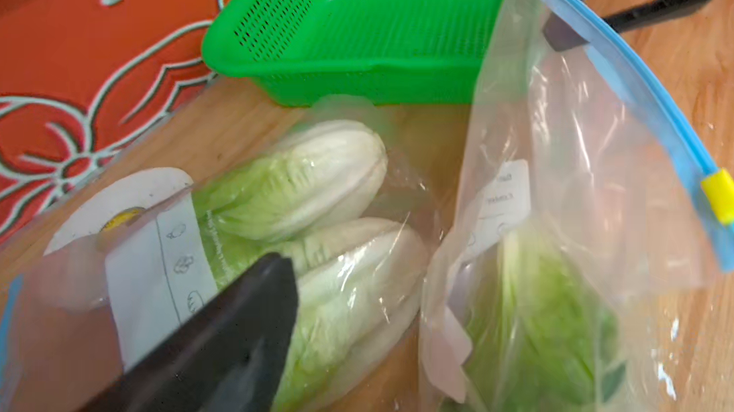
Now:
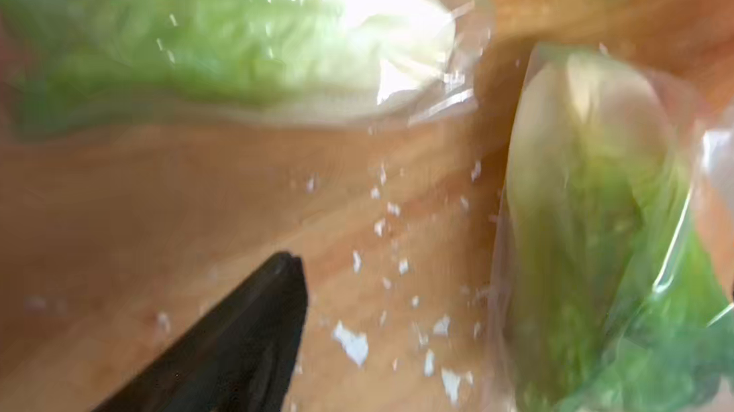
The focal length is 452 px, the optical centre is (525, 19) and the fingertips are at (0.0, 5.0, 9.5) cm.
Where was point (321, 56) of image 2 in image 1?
[337, 329]
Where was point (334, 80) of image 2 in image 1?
[355, 335]
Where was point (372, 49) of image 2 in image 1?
[365, 297]
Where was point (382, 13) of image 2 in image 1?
[354, 272]
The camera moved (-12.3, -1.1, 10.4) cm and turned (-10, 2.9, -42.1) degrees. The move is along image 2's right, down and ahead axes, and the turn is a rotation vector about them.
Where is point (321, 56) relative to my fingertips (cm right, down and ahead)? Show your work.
Match in image 1: (337, 329)
Lens distortion: small, but non-square pixels can throw off triangulation
Depth ≈ 19.7 cm
Right of the camera = (x − centre x) × depth ÷ focal length = (321 − 525) × 19.7 ÷ 452 = -8.9 cm
Down from the camera = (y − centre y) × depth ÷ focal length = (56 − 19) × 19.7 ÷ 452 = 1.6 cm
From the fingertips = (right, down, depth) − fingertips = (-8.9, 1.6, 19.7) − (0.0, 5.0, 9.5) = (-8.9, -3.4, 10.2) cm
Between the fingers? no
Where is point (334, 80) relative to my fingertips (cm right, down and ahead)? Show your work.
Match in image 1: (355, 335)
Lens distortion: small, but non-square pixels can throw off triangulation
Depth ≈ 20.4 cm
Right of the camera ≈ -8.7 cm
Down from the camera ≈ 2.6 cm
From the fingertips = (right, down, depth) − fingertips = (-8.7, 2.6, 20.4) − (0.0, 5.0, 9.5) = (-8.7, -2.4, 10.9) cm
Between the fingers? no
